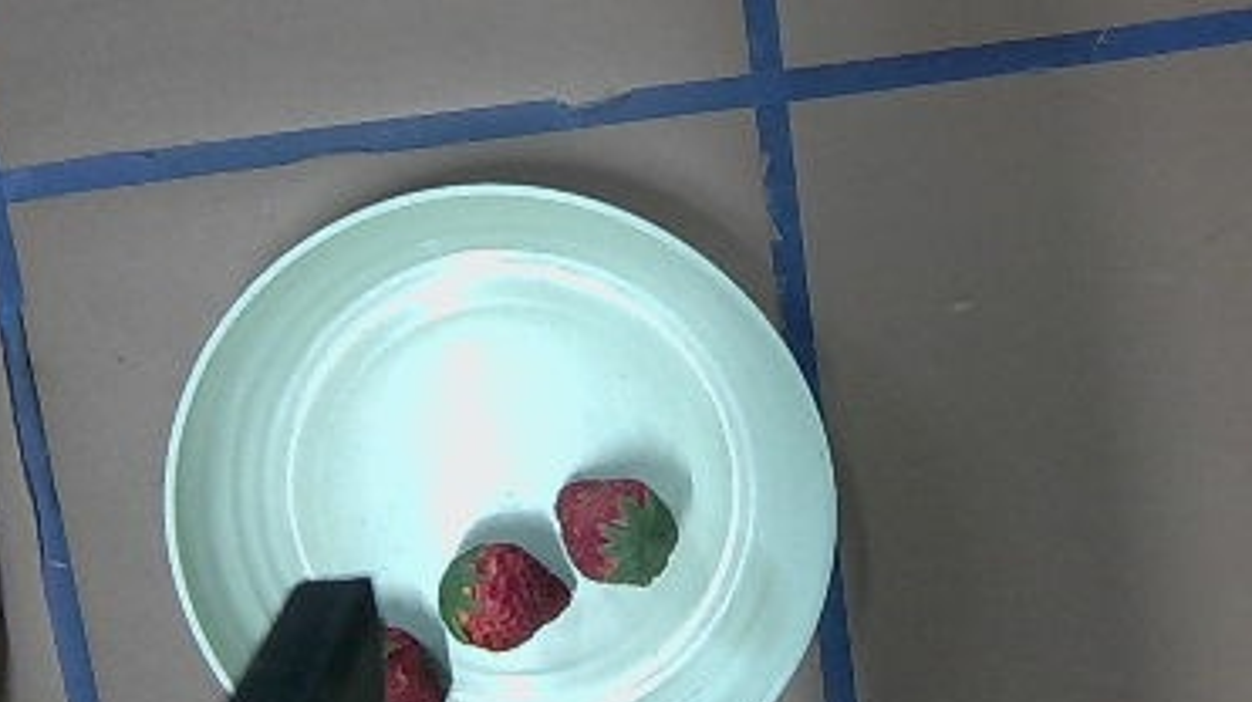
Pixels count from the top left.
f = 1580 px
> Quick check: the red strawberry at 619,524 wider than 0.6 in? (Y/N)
Y
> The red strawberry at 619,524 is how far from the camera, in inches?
Its depth is about 18.0 in.
